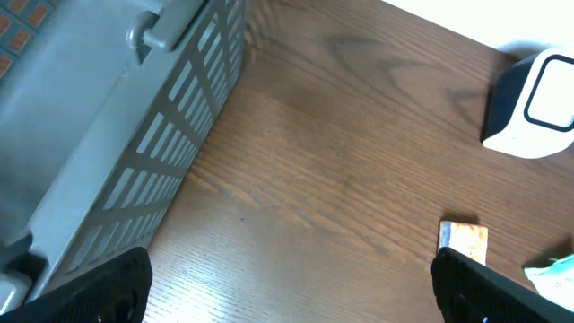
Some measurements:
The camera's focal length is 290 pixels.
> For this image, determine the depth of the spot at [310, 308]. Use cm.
It's about 36.3 cm away.
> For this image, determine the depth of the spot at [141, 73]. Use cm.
It's about 16.1 cm away.
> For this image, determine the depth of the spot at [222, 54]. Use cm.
It's about 25.5 cm away.
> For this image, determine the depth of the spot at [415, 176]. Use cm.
It's about 40.2 cm away.
